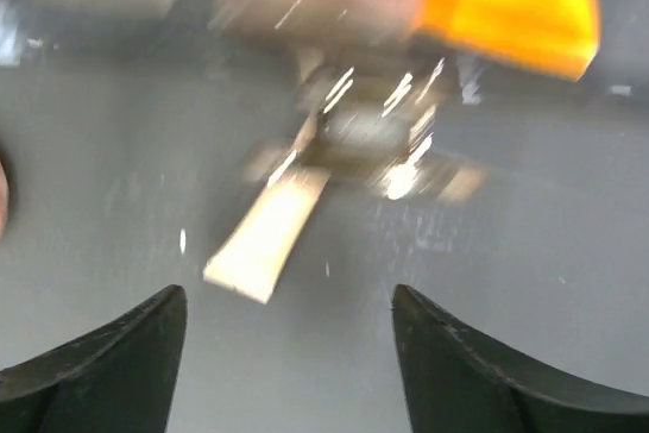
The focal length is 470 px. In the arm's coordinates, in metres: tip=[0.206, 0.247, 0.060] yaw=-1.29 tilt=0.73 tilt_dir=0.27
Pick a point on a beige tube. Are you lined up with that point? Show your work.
Beige tube: pixel (269, 233)
Where the gripper would land if it went straight down: (290, 262)
Offset right in the picture ~ -0.009 m
Offset up in the picture ~ 0.013 m
Picture right, in the arm's axes = (cos(yaw), sin(yaw)) = (cos(-1.29), sin(-1.29)) = (0.277, -0.961)
Picture up, in the arm's axes = (-sin(yaw), cos(yaw)) = (0.961, 0.277)
Move = offset right * picture right + offset up * picture up = -0.009 * (0.277, -0.961) + 0.013 * (0.961, 0.277) = (0.010, 0.012) m
Target = tip + move = (0.206, 0.247) + (0.010, 0.012) = (0.216, 0.259) m
Length of the move = sqrt(0.010**2 + 0.012**2) = 0.016 m
Lined up (within 0.02 m)? 0.016 < 0.02, so yes
